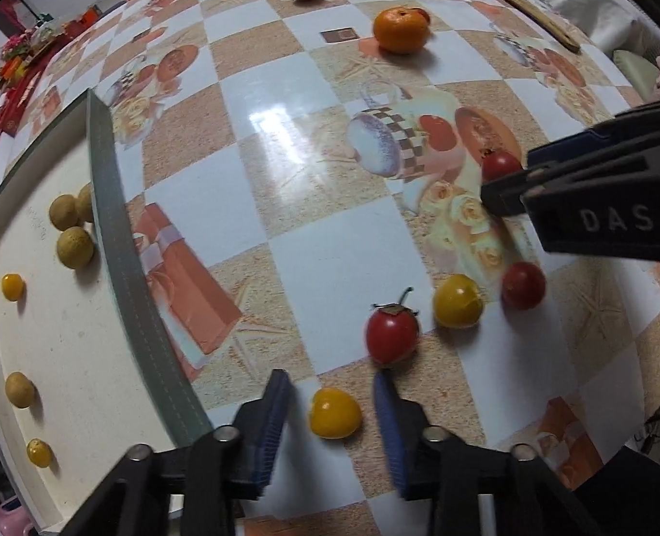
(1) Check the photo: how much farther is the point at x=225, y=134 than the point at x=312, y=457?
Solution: roughly 4.1 centimetres
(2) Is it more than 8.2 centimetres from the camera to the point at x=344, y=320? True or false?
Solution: true
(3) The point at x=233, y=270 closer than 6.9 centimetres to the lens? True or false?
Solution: false
